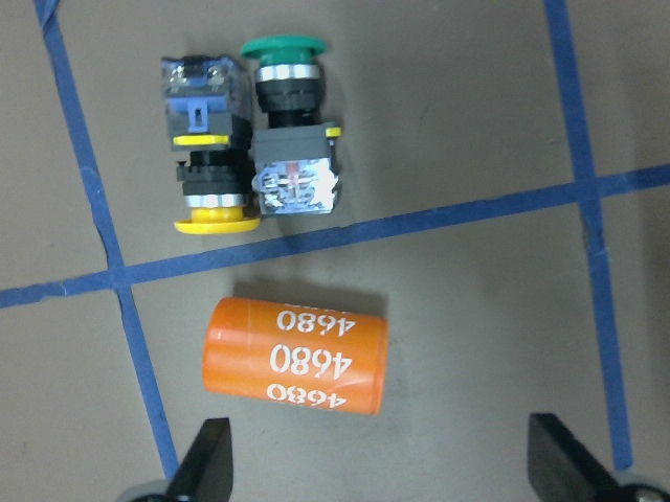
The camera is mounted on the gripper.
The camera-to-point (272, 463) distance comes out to 11 inches.
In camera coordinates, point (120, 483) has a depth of 11 inches.
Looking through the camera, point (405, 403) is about 10 inches away.
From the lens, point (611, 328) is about 10 inches away.
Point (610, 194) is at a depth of 9 inches.
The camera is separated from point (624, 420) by 10 inches.
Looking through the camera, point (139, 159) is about 10 inches away.
